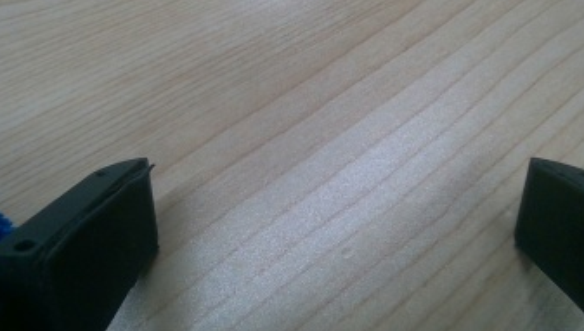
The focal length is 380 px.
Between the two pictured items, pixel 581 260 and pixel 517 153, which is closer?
pixel 581 260

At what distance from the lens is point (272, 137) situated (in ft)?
0.36

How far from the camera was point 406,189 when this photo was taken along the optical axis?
4.06 inches

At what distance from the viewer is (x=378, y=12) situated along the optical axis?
13.0 centimetres

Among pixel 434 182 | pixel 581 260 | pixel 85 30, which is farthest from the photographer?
pixel 85 30

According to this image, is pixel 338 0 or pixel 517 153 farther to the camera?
pixel 338 0

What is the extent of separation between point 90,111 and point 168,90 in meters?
0.02

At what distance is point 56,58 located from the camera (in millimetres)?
123

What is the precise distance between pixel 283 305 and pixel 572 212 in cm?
6.4

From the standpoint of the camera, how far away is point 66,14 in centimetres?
13.1

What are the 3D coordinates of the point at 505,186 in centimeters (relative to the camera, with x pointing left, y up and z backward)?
(-5.9, -0.6, -10.3)

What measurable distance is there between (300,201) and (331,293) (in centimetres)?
2.5

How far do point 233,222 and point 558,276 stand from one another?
74mm

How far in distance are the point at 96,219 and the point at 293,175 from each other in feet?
0.17

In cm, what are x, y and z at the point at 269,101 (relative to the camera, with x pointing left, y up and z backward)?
(0.7, 2.0, -11.5)

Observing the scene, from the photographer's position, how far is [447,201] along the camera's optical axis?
10.2 centimetres

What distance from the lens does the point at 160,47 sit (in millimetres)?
125

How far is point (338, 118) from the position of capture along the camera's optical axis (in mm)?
113

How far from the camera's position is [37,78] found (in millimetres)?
120

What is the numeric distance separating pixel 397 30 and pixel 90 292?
0.12 m

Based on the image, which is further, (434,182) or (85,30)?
(85,30)

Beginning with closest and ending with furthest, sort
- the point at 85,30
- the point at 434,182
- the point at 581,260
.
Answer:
the point at 581,260 < the point at 434,182 < the point at 85,30

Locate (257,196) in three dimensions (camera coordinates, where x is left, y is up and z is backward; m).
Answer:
(0.009, -0.008, -0.103)
